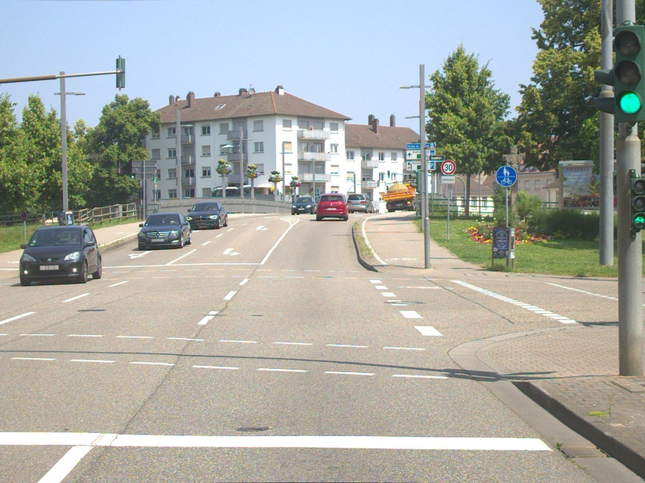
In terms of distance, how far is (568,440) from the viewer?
9868mm

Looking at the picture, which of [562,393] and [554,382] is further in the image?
[554,382]

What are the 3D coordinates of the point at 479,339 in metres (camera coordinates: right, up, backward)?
(2.08, -1.29, -18.30)

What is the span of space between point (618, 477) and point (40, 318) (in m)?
14.0

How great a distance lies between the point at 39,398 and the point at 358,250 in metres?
41.5

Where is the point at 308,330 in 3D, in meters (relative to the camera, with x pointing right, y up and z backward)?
(-0.19, -1.22, -19.15)

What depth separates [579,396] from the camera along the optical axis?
1145 cm

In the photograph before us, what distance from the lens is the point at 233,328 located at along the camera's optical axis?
1961 cm

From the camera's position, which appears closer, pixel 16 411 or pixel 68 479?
pixel 68 479

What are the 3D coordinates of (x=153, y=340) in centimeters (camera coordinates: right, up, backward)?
(-211, -123, -1726)

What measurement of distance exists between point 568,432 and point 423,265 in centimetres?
3106

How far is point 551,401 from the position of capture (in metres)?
11.5

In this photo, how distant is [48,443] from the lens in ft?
30.5

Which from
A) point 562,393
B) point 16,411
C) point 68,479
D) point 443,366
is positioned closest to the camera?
point 68,479

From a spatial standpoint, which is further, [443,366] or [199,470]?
[443,366]

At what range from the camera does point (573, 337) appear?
18.6 metres

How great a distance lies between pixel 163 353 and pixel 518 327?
668 cm

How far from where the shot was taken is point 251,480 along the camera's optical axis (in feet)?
26.5

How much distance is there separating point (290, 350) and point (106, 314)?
671 cm

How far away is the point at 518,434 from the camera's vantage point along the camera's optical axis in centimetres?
1008

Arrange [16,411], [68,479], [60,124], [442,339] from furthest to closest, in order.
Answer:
[60,124]
[442,339]
[16,411]
[68,479]

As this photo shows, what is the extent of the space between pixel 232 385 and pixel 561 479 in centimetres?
490

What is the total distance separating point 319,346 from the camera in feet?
55.1
